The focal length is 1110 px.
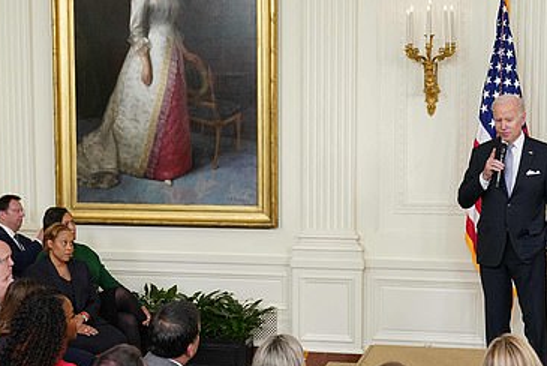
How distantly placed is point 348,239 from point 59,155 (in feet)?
8.25

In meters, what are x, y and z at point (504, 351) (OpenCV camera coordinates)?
(0.82, 0.60, 3.96)

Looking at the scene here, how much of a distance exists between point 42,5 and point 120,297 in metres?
2.79

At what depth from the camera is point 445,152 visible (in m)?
8.52

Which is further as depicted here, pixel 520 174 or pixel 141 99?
pixel 141 99

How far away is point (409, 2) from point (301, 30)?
864 millimetres

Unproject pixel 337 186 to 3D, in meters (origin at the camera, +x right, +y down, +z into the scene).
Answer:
(0.51, 0.03, 8.75)

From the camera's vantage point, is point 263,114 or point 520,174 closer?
point 520,174

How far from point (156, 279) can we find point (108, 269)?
0.43 metres

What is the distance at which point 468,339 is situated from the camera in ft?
28.0

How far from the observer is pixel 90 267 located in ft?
26.3

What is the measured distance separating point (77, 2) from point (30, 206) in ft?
5.75

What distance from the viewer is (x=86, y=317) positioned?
285 inches

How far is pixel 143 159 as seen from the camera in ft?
29.9

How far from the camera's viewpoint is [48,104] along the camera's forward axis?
9.32 metres

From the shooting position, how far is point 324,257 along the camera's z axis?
873 cm

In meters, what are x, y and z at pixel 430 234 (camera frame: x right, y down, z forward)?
(1.21, 0.40, 8.59)

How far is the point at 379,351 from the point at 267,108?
2099mm

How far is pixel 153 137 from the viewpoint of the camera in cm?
908

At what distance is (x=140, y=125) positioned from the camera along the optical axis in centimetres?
908

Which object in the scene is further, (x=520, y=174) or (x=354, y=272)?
(x=354, y=272)
